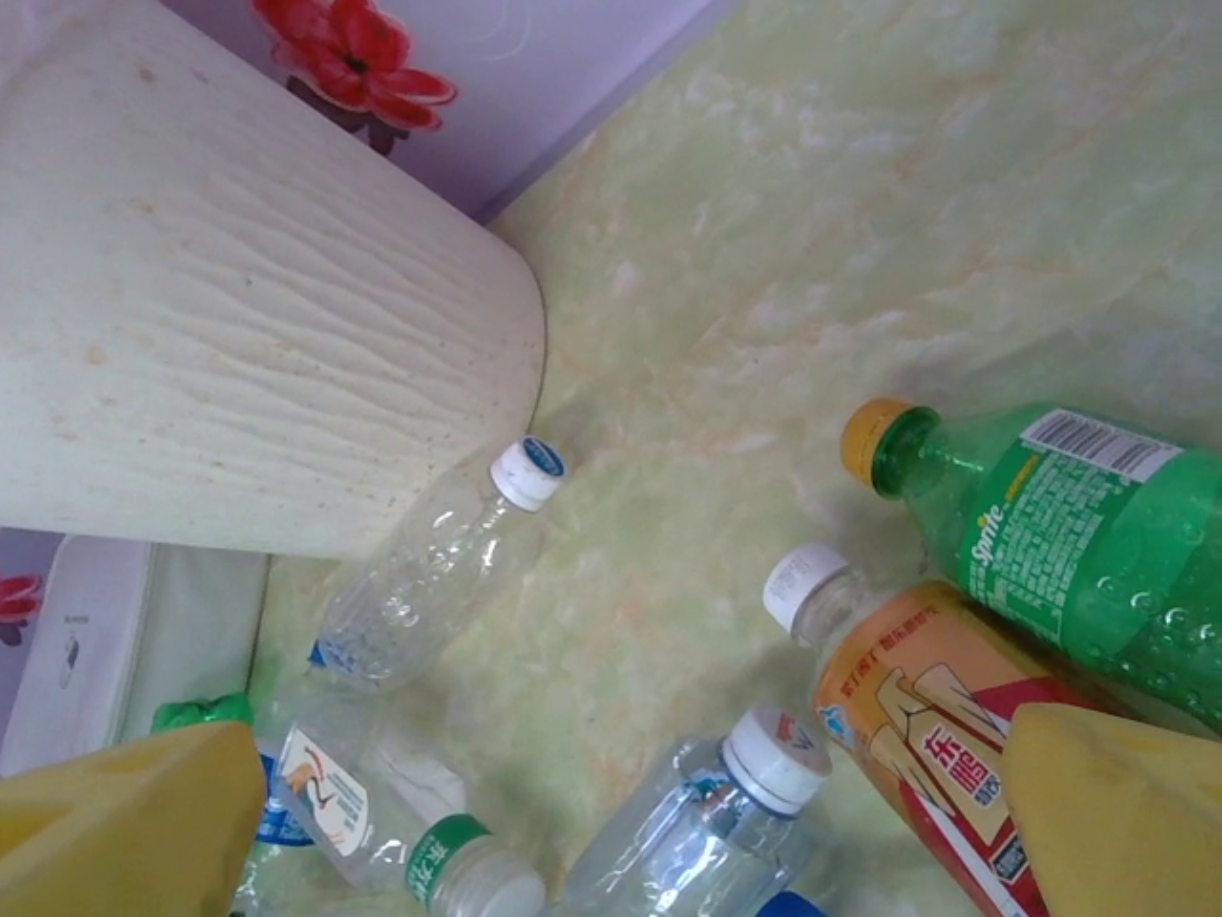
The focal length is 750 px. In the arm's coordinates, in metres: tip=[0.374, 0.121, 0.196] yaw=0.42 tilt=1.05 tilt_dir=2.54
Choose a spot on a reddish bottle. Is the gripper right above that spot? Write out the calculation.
Reddish bottle: at (936, 746)
Spot straight below the gripper: (972, 754)
Offset right in the picture ≈ -0.008 m
Offset up in the picture ≈ 0.002 m
Picture right, in the arm's axes = (cos(yaw), sin(yaw)) = (cos(0.42), sin(0.42)) = (0.913, 0.408)
Picture up, in the arm's axes = (-sin(yaw), cos(yaw)) = (-0.408, 0.913)
Move = offset right × picture right + offset up × picture up = -0.008 × (0.913, 0.408) + 0.002 × (-0.408, 0.913) = (-0.008, -0.001) m
Target = tip + move = (0.374, 0.121) + (-0.008, -0.001) = (0.366, 0.120) m
Distance to move = √((-0.008)² + (-0.001)²) = 0.008 m
Lined up (within 0.02 m)? 0.008 < 0.02, so yes
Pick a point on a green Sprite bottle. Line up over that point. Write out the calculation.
Green Sprite bottle: at (1089, 554)
Spot straight below the gripper: (972, 754)
Offset right in the picture ≈ 0.035 m
Offset up in the picture ≈ 0.042 m
Picture right, in the arm's axes = (cos(yaw), sin(yaw)) = (cos(0.42), sin(0.42)) = (0.913, 0.408)
Picture up, in the arm's axes = (-sin(yaw), cos(yaw)) = (-0.408, 0.913)
Move = offset right × picture right + offset up × picture up = 0.035 × (0.913, 0.408) + 0.042 × (-0.408, 0.913) = (0.015, 0.053) m
Target = tip + move = (0.374, 0.121) + (0.015, 0.053) = (0.389, 0.174) m
Distance to move = √(0.015² + 0.053²) = 0.055 m
Already lined up (within 0.02 m)? 0.055 ≥ 0.02, so no
